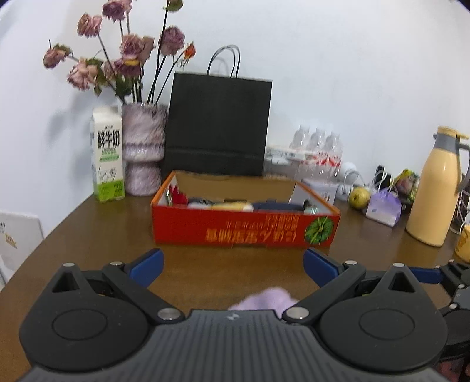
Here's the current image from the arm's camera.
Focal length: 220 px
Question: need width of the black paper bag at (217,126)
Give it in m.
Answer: roughly 0.252 metres

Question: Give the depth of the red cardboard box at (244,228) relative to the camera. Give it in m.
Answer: Somewhere near 0.345 metres.

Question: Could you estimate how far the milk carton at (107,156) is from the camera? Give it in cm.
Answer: Roughly 45.1 centimetres from the viewpoint.

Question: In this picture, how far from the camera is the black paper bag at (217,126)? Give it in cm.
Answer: Roughly 52.1 centimetres.

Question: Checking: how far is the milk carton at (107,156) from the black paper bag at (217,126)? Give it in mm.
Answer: The distance is about 279 millimetres.

